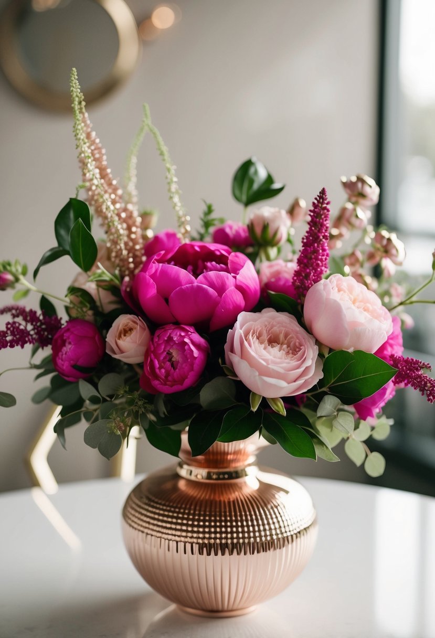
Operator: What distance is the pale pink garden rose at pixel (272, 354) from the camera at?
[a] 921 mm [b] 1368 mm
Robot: [a]
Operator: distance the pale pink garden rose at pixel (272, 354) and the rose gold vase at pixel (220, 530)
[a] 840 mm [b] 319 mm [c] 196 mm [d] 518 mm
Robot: [c]
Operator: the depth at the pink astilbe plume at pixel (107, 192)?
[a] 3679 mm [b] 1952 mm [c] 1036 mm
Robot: [c]
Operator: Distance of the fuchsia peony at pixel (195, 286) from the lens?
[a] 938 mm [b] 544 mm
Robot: [a]
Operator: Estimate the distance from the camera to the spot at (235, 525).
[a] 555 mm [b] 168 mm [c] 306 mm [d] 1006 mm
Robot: [d]
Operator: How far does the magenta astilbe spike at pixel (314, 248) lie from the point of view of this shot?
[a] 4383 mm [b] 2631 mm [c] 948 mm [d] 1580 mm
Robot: [c]
